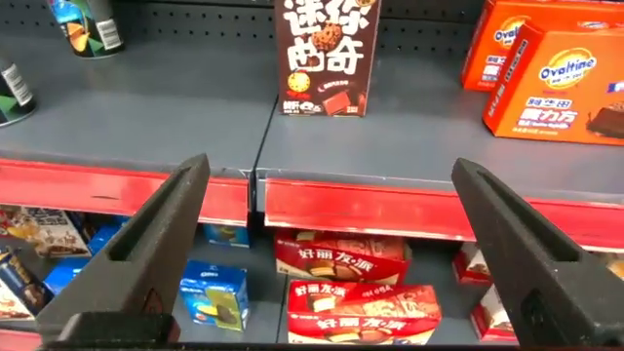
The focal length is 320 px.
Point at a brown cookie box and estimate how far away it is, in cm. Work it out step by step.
Location: (327, 54)
Edges: (280, 58), (372, 58)
Span in pixels = 372 - 280 = 92 px
Real span ~ 8.2 cm
Depth = focal length * real span / span in pixels = 320 * 8.2 / 92 = 28.5 cm
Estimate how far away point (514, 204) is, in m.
0.094
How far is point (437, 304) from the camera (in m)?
0.473
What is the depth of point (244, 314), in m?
0.525
